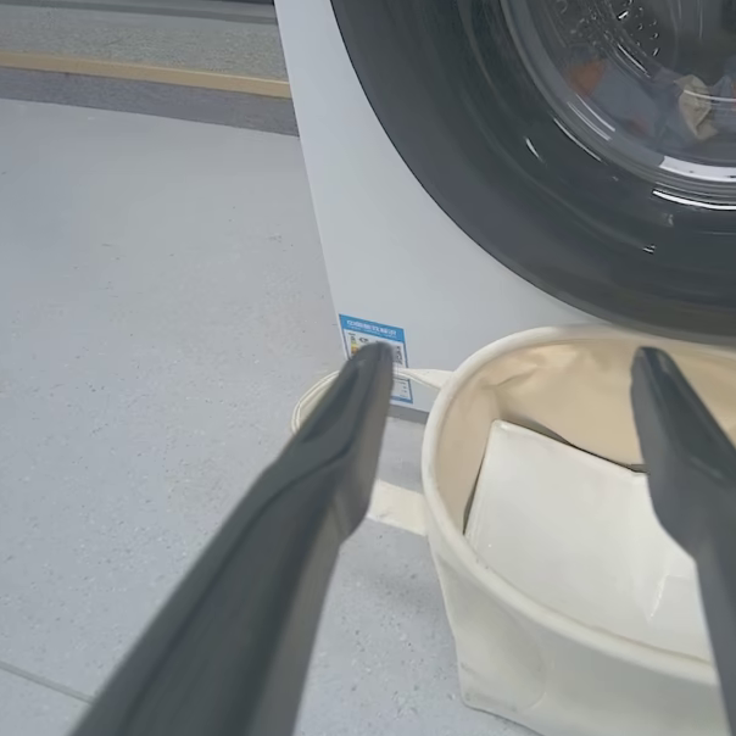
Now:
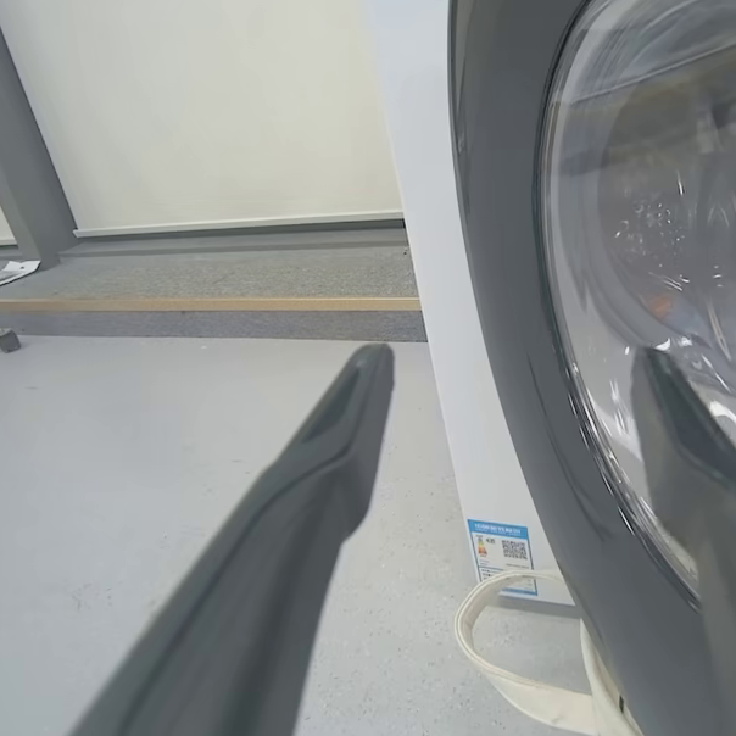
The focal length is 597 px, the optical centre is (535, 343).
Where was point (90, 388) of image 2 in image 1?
out of view
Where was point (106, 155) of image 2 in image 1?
out of view
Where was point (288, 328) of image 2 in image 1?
[189, 108]
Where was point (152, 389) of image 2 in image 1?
[25, 157]
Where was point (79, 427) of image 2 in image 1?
out of view
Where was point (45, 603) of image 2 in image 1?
out of view
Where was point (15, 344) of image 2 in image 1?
out of view
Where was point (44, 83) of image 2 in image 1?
out of view
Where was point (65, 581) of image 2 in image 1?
out of view
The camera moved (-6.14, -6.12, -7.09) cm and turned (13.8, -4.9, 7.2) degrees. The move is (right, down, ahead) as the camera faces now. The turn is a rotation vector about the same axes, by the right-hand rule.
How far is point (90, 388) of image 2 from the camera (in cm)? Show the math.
In image 1: out of view, so can't triangulate
Depth by eye ≈ 136.8 cm
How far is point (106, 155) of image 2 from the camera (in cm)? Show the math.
In image 1: out of view, so can't triangulate
Depth by eye ≈ 178.7 cm
